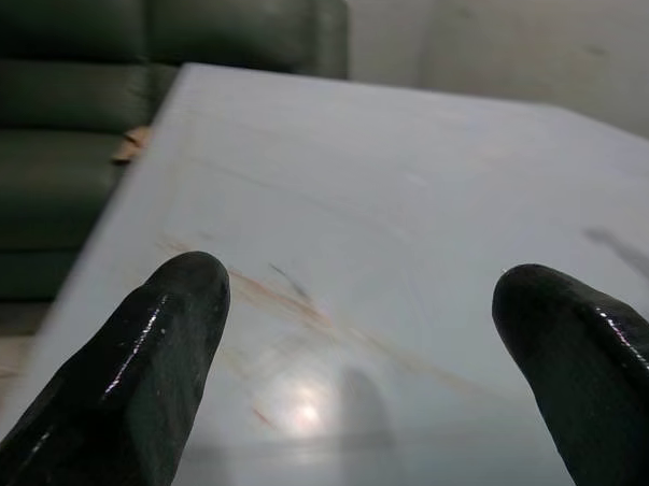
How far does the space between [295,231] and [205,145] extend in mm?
183

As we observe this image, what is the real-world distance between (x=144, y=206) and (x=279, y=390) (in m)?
0.186

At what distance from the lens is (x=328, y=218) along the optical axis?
0.328 m

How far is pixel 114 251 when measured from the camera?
0.257 meters

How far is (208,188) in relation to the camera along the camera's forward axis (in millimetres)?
346

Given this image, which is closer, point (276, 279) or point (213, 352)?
point (213, 352)

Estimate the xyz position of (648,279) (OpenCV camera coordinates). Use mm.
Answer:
(231, 26, 305)

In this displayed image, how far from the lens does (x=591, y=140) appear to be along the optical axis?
2.312 feet

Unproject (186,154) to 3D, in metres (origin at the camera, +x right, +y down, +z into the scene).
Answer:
(-0.128, -0.082, 0.406)

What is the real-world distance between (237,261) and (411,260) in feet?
0.373

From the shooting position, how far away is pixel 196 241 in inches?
10.88

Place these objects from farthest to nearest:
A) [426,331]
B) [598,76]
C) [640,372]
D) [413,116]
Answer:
1. [598,76]
2. [413,116]
3. [426,331]
4. [640,372]

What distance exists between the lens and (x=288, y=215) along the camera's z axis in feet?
1.065

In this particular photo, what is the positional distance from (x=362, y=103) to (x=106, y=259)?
553 mm

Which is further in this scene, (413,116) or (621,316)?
(413,116)

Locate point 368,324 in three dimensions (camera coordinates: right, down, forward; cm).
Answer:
(2.3, 4.3, 22.9)

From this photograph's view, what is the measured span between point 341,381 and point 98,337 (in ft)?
0.465

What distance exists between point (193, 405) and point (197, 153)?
36.1 centimetres

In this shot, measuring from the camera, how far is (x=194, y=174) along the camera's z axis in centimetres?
36.8

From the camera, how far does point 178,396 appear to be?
75 millimetres

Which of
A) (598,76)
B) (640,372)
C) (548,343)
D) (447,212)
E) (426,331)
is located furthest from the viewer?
(598,76)

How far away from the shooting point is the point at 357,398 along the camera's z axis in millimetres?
187

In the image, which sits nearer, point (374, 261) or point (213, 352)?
point (213, 352)
